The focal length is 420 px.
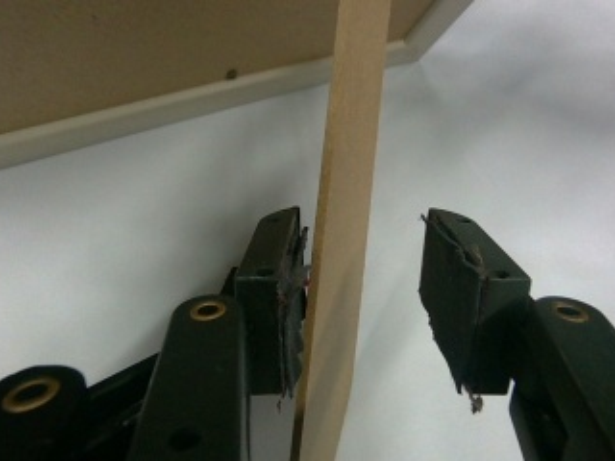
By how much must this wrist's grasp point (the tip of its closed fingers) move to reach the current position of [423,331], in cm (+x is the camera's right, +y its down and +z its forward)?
(3.4, 3.4, 5.8)

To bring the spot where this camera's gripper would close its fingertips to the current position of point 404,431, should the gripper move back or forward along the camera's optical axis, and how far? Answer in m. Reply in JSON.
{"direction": "forward", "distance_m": 0.038}

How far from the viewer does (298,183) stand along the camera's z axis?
0.203m

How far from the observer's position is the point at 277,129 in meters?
0.219

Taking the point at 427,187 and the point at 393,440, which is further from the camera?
the point at 427,187

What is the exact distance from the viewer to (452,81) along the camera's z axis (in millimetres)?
252

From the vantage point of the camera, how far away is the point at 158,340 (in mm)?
160

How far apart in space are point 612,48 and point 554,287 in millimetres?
214

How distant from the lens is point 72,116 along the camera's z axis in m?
0.182

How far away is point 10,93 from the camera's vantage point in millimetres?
155

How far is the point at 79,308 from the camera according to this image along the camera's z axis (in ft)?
0.537

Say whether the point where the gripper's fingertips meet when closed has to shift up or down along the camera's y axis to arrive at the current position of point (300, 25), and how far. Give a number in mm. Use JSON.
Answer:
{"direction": "up", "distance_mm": 100}

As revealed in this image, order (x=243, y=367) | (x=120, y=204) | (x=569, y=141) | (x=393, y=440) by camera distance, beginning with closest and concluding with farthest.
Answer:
(x=243, y=367), (x=393, y=440), (x=120, y=204), (x=569, y=141)

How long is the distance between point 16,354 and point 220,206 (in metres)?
0.094

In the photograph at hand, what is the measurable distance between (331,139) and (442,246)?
0.116 ft

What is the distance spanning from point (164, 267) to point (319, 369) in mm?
111

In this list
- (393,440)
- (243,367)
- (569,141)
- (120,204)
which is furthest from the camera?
(569,141)

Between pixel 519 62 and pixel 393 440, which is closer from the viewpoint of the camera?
pixel 393 440

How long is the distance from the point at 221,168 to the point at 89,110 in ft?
0.199

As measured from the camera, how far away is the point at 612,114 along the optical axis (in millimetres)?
253

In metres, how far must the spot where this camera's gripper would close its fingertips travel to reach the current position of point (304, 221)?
0.082

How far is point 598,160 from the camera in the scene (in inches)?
9.12

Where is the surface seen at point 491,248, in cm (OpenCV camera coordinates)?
(3.7, 0.4, 8.3)

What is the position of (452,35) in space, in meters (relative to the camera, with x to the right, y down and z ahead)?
(0.098, -0.132, 0.276)

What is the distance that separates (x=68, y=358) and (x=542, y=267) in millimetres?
204

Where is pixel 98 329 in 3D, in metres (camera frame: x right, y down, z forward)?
(-0.079, 0.037, 0.160)

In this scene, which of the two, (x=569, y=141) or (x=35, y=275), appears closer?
(x=35, y=275)
